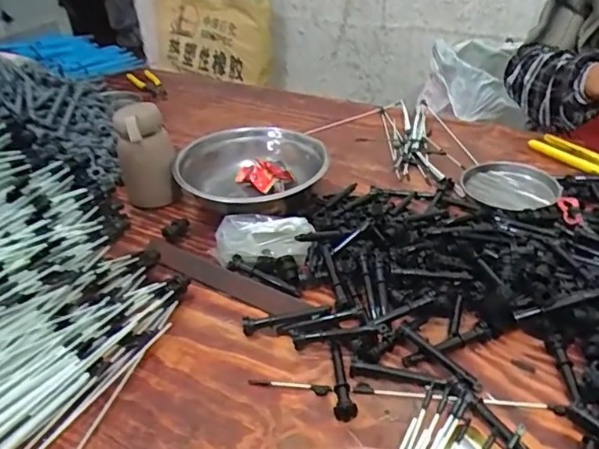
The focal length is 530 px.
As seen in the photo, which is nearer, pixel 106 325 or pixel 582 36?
pixel 106 325

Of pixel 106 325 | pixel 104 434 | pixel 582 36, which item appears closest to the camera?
pixel 104 434

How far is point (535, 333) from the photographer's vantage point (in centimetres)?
55.5

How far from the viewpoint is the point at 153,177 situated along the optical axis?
857 mm

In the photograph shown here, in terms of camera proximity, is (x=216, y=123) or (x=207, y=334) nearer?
(x=207, y=334)

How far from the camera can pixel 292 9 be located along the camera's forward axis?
2385 mm

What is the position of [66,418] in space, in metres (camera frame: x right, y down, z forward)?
(-0.222, 0.185, 0.505)

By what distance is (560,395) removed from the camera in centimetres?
50.6

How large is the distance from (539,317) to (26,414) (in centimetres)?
51.2

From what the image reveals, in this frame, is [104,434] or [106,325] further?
[106,325]

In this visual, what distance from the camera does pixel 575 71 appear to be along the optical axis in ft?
3.22

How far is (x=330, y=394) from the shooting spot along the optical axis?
0.51 metres

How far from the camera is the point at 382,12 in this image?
2017 millimetres

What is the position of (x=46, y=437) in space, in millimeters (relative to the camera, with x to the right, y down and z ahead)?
(-235, 198, 492)

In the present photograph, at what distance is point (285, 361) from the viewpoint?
552 mm

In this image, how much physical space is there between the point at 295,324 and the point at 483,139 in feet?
2.04

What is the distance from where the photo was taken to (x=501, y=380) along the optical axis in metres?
0.52

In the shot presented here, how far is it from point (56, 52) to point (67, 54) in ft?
0.14

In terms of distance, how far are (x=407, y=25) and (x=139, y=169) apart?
53.67 inches

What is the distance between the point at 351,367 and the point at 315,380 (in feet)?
0.12

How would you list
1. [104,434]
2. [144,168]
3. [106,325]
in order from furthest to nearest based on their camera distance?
[144,168], [106,325], [104,434]

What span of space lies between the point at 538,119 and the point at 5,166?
0.98 metres

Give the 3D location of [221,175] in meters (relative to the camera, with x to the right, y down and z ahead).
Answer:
(-0.133, -0.084, 0.906)
